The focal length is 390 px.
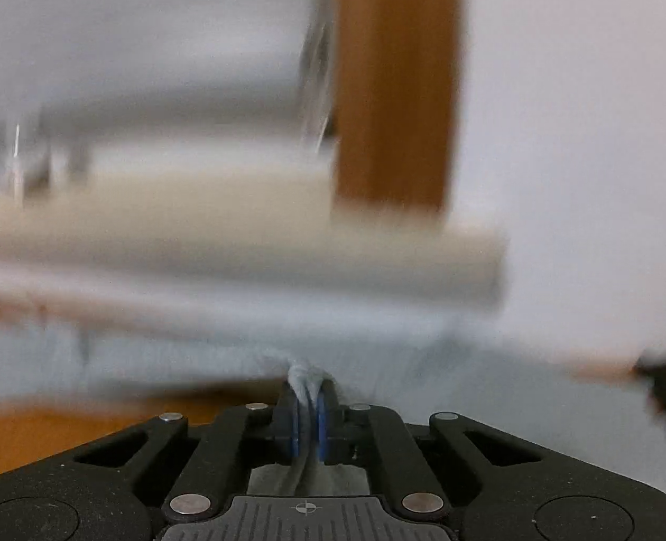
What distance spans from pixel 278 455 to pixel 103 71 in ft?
1.159

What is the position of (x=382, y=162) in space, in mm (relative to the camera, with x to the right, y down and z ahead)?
(29, -61, 221)

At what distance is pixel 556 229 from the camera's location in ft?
0.782

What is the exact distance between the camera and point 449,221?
23.9 cm

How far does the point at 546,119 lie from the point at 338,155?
0.436ft

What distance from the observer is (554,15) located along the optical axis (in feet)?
0.592

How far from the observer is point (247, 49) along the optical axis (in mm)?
273

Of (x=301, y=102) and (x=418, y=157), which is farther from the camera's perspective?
(x=301, y=102)

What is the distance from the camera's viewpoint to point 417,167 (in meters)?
0.220

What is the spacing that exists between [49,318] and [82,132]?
0.187m

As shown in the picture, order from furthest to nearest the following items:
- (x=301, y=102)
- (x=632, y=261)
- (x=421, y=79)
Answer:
1. (x=301, y=102)
2. (x=632, y=261)
3. (x=421, y=79)

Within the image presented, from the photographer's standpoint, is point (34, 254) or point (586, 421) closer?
point (586, 421)

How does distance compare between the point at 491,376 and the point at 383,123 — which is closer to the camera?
the point at 383,123

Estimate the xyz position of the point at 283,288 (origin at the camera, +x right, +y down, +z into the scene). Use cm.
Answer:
(-3.5, 1.3, 28.2)

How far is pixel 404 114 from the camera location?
20.8 centimetres

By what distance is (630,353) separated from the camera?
26.4 cm

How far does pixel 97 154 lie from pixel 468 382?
0.395 meters

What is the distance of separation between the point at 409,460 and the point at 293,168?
297mm

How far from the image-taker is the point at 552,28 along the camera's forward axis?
0.184 metres

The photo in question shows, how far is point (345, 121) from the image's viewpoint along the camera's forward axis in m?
0.214

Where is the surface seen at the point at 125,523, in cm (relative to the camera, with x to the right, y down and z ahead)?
(-3.1, 3.8, 4.6)

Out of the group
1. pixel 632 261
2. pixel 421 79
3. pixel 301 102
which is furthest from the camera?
pixel 301 102

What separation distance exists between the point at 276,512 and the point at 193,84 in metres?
0.314
